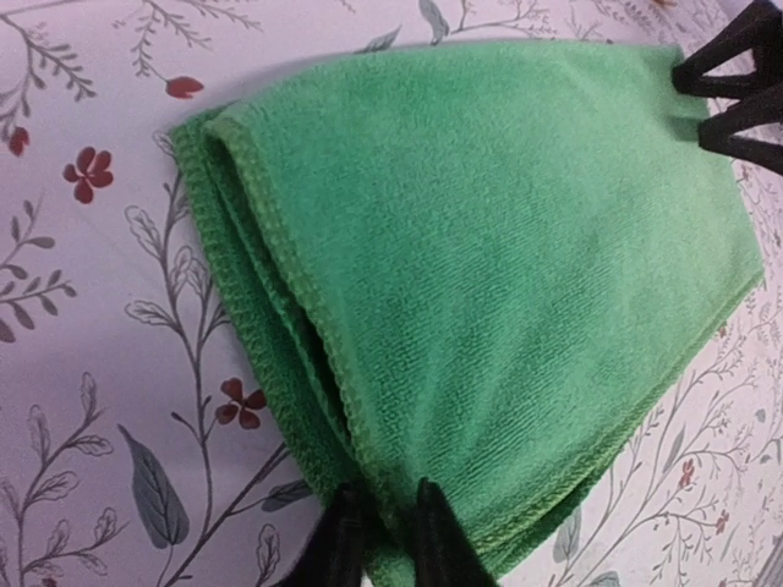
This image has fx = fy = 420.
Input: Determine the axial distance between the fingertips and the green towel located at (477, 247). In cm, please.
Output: 5.1 cm
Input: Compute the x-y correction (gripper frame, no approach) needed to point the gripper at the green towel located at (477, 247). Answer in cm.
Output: 2.6 cm right / 4.6 cm up
